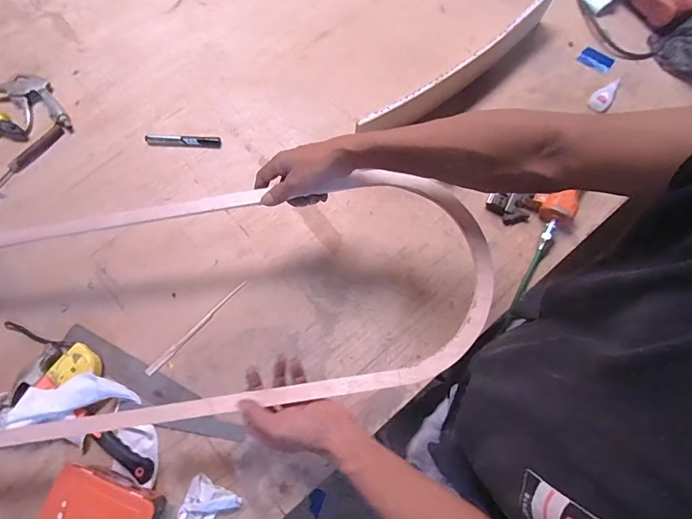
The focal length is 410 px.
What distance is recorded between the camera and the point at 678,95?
0.81 meters

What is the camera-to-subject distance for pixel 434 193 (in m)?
0.57

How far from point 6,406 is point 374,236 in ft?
2.09

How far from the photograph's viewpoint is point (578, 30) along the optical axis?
85.7 centimetres

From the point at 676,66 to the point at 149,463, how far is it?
116.7 cm

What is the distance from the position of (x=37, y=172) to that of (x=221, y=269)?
0.39 m

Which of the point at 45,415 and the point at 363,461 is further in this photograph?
the point at 45,415

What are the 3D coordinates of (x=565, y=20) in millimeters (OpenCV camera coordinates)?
(450, -490, 861)

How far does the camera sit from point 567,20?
0.86 metres

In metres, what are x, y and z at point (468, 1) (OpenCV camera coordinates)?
(0.262, -0.554, 0.894)

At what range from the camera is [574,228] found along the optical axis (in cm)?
73.1

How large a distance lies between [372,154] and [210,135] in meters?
0.42

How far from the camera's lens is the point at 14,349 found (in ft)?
2.13

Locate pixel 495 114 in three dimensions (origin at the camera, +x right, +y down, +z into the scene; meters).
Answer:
(0.160, -0.155, 0.447)

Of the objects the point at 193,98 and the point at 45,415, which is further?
the point at 193,98

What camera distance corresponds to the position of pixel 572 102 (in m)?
0.81

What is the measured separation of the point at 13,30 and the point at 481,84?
0.94 m

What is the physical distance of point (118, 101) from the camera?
2.618ft

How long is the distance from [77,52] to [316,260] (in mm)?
650

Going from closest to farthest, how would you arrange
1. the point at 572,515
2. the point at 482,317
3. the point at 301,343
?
the point at 572,515, the point at 482,317, the point at 301,343

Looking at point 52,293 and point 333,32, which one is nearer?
point 52,293

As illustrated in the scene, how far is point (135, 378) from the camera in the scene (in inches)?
25.43

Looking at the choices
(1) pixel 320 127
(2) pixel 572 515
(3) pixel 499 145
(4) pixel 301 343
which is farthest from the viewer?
(1) pixel 320 127
